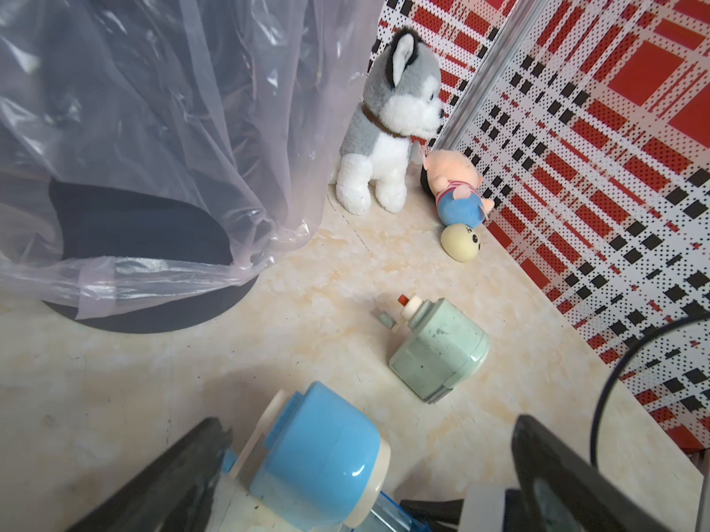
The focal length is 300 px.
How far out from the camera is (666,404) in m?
0.508

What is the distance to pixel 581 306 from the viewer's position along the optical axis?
591mm

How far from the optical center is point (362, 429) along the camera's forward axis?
0.615 feet

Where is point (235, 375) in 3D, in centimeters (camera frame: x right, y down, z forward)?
(-10.1, 8.7, 26.0)

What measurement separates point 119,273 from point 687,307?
74.3cm

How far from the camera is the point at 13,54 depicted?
8.2cm

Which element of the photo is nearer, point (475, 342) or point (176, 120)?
point (176, 120)

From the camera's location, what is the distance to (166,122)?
0.368 feet

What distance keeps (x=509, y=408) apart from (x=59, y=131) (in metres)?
0.428

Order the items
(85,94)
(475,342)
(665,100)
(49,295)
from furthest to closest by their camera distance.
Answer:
1. (665,100)
2. (475,342)
3. (49,295)
4. (85,94)

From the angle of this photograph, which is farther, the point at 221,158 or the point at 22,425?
the point at 22,425

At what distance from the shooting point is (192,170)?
133mm

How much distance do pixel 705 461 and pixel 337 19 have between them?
759mm

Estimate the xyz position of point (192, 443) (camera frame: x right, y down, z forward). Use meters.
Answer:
(-0.044, 0.045, 0.084)

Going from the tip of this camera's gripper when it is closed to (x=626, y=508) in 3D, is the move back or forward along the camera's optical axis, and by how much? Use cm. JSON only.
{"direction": "back", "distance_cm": 3.8}

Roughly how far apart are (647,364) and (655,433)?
0.420ft

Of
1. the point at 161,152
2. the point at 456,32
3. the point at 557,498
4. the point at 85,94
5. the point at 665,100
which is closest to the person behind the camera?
the point at 557,498

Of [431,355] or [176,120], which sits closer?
[176,120]

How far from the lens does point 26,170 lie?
0.104 metres

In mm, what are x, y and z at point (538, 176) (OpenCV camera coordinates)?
(396, -181, 627)

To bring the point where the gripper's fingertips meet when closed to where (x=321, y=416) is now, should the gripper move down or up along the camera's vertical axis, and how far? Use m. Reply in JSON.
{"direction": "down", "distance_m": 0.035}

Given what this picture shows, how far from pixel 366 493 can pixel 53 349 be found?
0.238 metres

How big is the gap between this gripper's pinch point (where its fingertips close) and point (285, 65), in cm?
12.3

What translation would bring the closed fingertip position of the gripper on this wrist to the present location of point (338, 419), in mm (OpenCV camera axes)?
(-13, 38, 89)

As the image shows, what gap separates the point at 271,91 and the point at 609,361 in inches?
28.83

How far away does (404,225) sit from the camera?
52.1cm

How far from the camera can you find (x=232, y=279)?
0.698 feet
